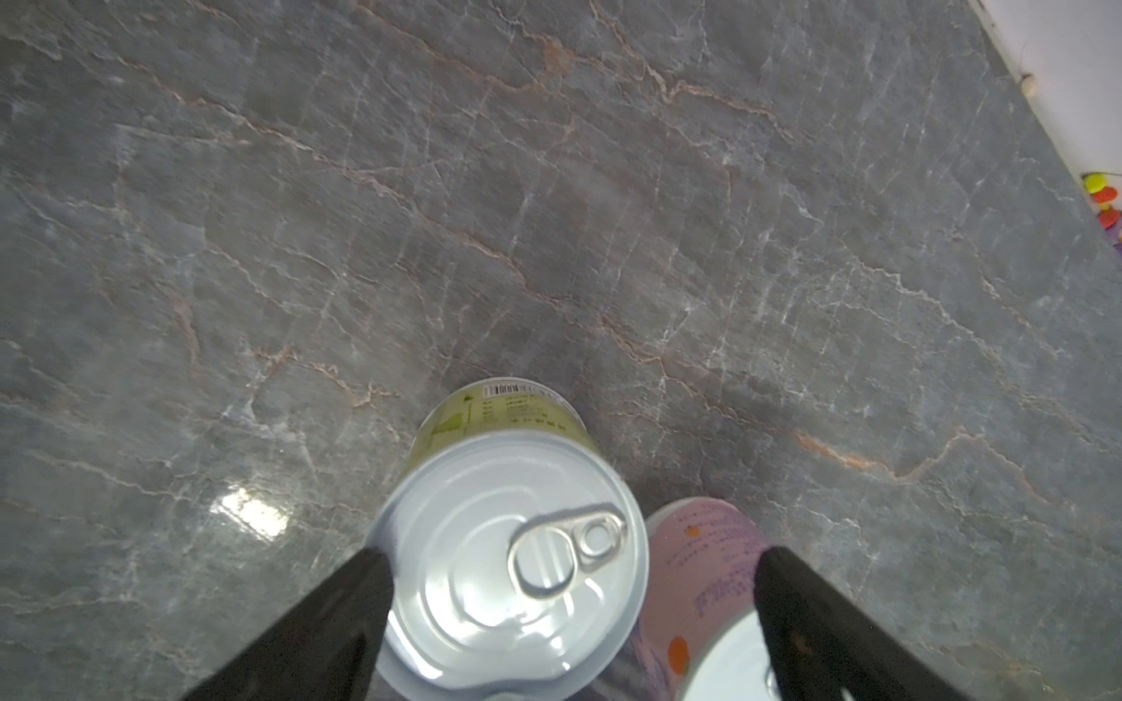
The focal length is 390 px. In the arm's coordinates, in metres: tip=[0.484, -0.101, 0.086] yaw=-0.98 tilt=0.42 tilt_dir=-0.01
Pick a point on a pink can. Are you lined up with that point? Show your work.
Pink can: at (699, 636)
Going straight down, the gripper lands at: (566, 568)
Offset right in the picture ≈ 0.046 m
Offset up in the picture ≈ -0.038 m
Picture right, in the arm's axes = (cos(yaw), sin(yaw)) = (cos(-0.98), sin(-0.98)) = (0.557, -0.830)
Picture up, in the arm's axes = (-sin(yaw), cos(yaw)) = (0.830, 0.557)
Move = offset right · picture right + offset up · picture up = 0.046 · (0.557, -0.830) + (-0.038) · (0.830, 0.557) = (-0.006, -0.059) m
New position = tip + move = (0.484, -0.101) + (-0.006, -0.059) = (0.478, -0.160) m
Length of the move = √((-0.006)² + (-0.059)²) = 0.059 m
Lined up (within 0.02 m)? 0.059 ≥ 0.02, so no
